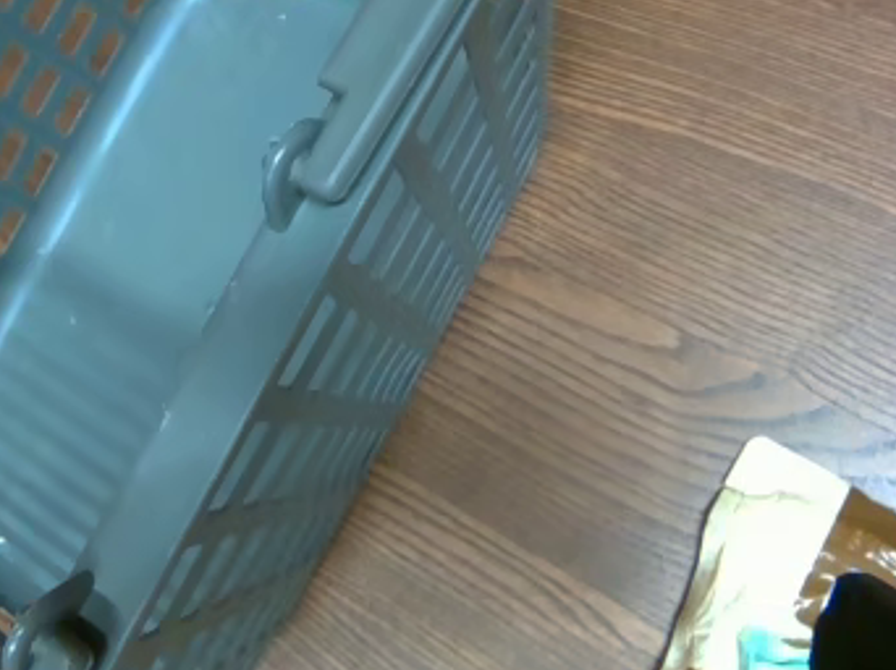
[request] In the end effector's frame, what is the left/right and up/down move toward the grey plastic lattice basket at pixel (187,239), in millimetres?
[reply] left: 99mm, then down: 89mm
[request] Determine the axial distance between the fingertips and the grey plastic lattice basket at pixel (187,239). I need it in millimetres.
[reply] about 354mm
